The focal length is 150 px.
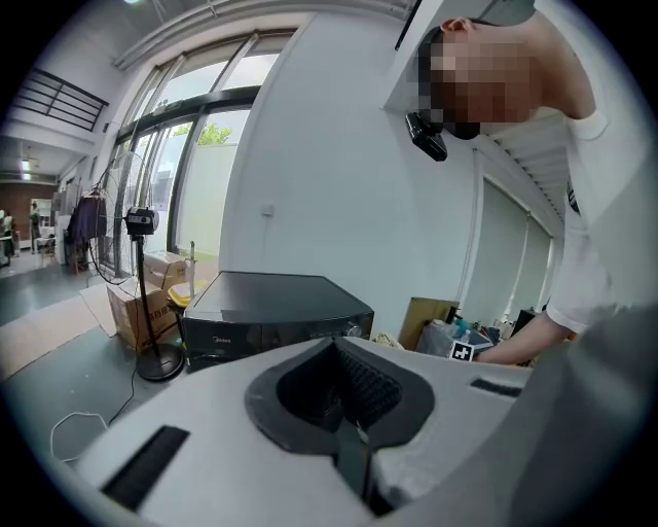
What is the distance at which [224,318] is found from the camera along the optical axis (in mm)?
340

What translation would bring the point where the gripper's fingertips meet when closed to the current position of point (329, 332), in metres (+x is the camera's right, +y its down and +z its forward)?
(-0.011, 0.160, 0.329)

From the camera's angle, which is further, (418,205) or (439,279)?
(439,279)

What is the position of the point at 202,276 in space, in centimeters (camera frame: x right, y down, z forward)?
(-132.4, 15.3, 133.3)

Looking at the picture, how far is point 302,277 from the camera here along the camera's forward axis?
0.860m

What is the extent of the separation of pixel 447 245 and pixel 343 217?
104.0 cm

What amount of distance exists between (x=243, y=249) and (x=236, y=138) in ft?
4.249

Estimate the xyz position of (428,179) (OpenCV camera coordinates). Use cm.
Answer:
(88.2, -74.0, 117.1)

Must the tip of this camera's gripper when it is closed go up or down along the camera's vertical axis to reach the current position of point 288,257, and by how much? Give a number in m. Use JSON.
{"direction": "up", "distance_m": 0.083}

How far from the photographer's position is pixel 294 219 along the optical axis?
45.67 inches

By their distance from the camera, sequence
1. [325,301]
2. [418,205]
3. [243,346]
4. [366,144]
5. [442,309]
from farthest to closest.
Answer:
[442,309]
[418,205]
[366,144]
[325,301]
[243,346]

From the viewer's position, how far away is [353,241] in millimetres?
1214

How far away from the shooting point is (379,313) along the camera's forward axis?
132.9cm

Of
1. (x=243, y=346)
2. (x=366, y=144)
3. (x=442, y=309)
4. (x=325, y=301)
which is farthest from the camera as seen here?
(x=442, y=309)

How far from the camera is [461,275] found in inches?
52.73

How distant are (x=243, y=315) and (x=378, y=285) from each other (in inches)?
44.07

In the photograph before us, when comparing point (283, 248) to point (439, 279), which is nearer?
point (283, 248)

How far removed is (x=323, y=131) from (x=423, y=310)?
182.0 centimetres

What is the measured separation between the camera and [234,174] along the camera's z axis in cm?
105.4

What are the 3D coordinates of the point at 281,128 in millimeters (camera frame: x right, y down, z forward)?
(-410, -1115, 1028)

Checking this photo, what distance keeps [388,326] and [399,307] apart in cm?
21.8

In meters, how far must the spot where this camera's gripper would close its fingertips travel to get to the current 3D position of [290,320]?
0.329

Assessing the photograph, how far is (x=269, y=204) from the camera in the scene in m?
1.128

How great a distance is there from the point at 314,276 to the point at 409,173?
3.874 ft

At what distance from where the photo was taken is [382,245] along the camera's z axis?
1.235 m

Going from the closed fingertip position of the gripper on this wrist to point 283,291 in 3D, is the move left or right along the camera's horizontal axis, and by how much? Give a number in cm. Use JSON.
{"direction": "left", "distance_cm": 19.8}

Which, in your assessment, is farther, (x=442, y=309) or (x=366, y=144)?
(x=442, y=309)
